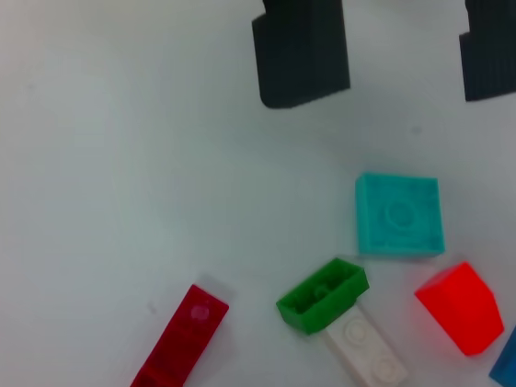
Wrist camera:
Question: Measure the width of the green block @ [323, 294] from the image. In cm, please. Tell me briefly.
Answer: Somewhere near 1.9 centimeters.

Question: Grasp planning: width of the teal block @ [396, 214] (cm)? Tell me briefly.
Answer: Maybe 3.3 centimeters.

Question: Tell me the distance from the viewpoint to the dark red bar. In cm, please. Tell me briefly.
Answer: 19.2 centimeters or so.

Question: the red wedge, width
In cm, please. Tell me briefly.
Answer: I'd say 2.3 centimeters.

